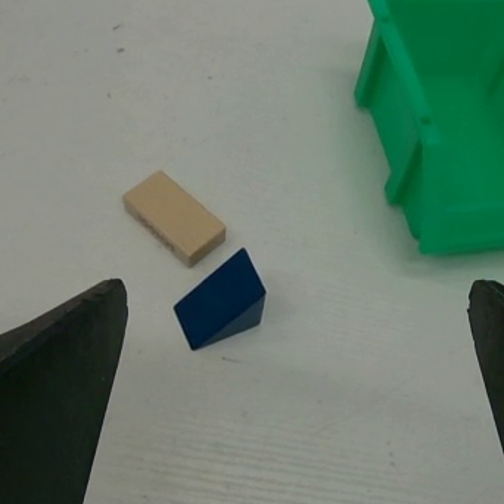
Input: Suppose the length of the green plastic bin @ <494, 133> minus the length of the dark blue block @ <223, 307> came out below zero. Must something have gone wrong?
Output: Yes.
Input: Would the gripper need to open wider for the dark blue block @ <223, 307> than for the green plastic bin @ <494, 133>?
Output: No.
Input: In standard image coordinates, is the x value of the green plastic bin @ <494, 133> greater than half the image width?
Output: Yes.
